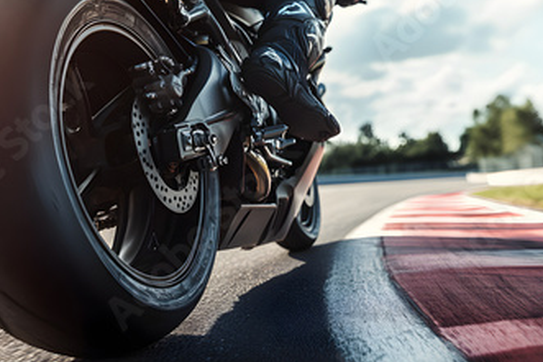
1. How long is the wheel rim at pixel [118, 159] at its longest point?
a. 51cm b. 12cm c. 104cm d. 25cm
a
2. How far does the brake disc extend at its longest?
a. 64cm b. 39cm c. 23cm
c
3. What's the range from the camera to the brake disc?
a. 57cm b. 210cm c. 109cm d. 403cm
c
